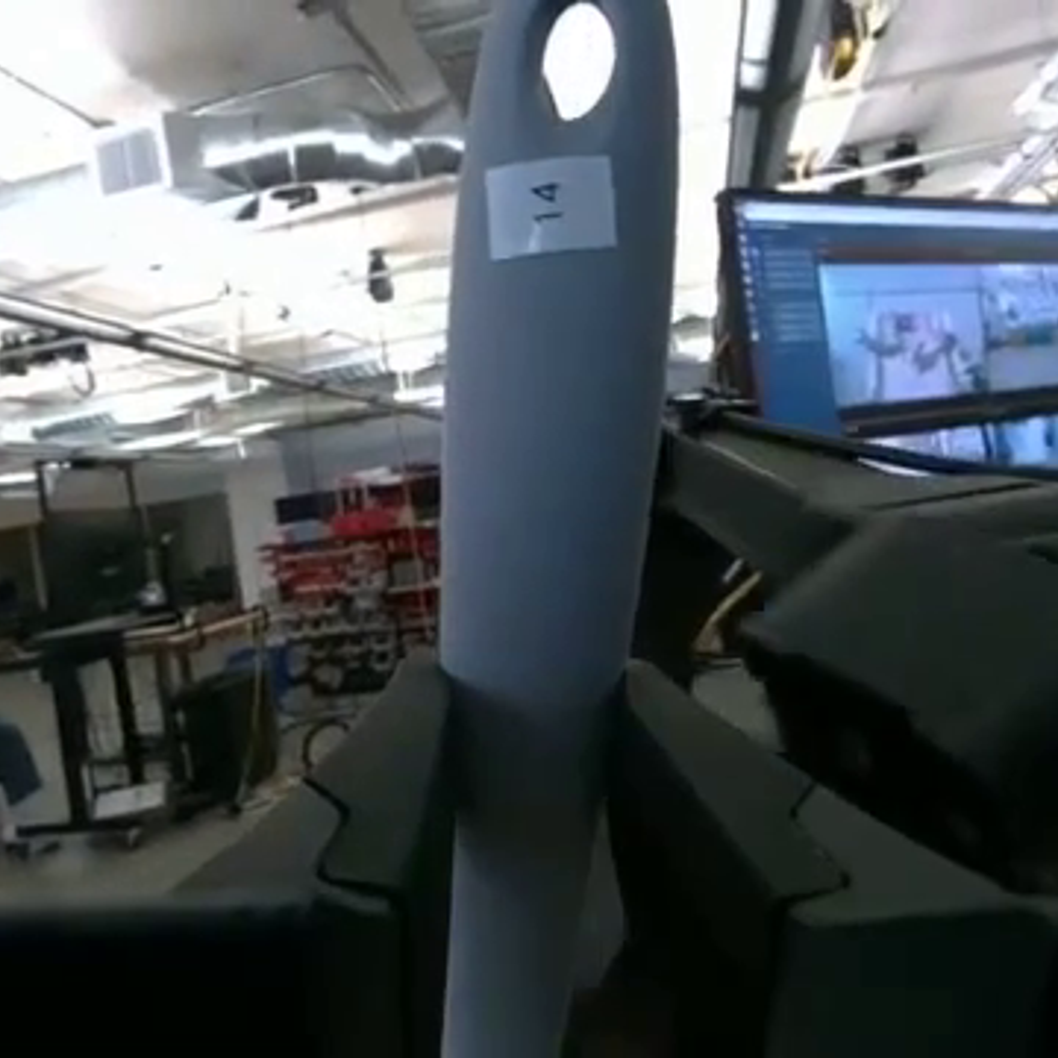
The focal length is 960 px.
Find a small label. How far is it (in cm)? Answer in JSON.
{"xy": [559, 207], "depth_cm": 8.3}
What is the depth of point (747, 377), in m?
0.875
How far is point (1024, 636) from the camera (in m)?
0.122
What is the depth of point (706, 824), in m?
0.070
